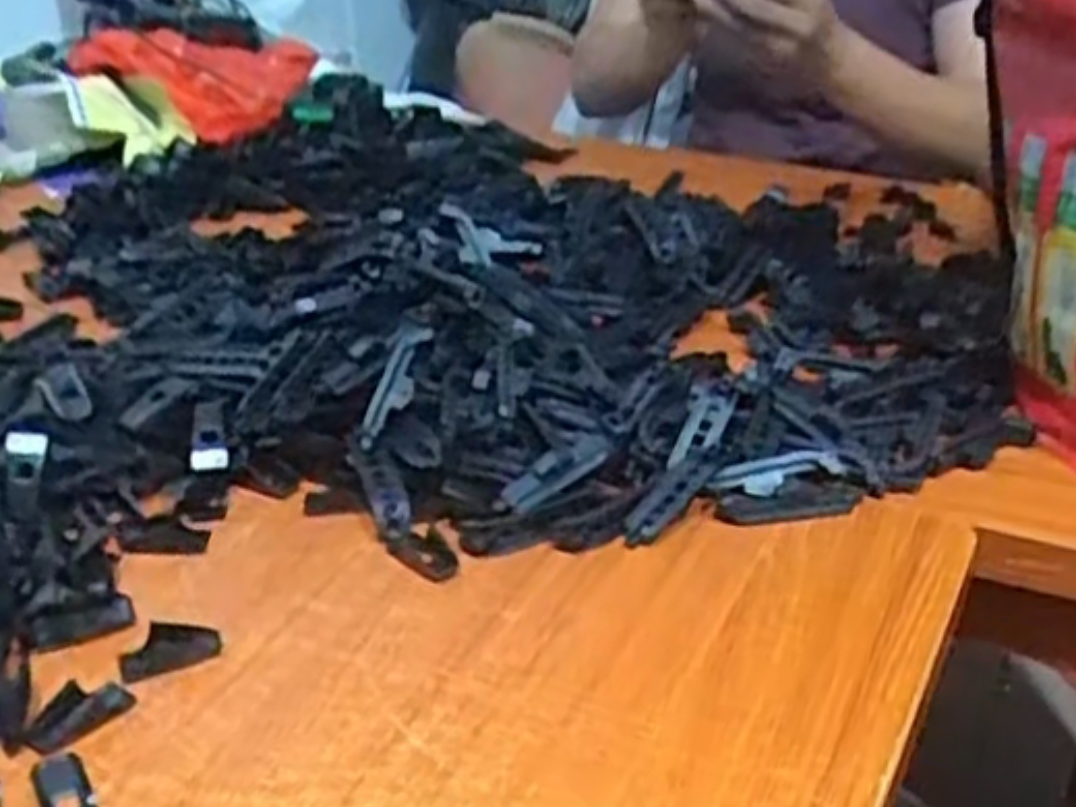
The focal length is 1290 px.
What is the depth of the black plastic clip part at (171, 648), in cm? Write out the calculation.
Endpoints: (118, 663), (220, 634)
True size ≈ 4.5 cm
Size in pixels = √((220 − 118)² + (663 − 634)²) = 106 px
Distance = focal length × true size / size in pixels = 1290 × 4.5 / 106 = 54.8 cm
